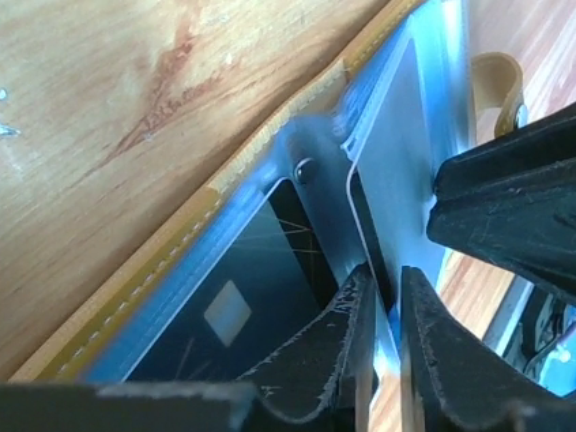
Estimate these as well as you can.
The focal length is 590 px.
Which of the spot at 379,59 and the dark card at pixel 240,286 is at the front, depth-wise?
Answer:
the dark card at pixel 240,286
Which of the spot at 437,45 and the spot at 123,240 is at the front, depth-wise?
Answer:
the spot at 123,240
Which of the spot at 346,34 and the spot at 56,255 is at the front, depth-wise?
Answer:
the spot at 56,255
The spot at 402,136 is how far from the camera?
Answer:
0.15 meters
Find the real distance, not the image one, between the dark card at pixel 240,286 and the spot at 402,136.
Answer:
0.06 meters
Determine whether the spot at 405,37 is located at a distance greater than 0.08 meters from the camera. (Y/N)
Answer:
Y
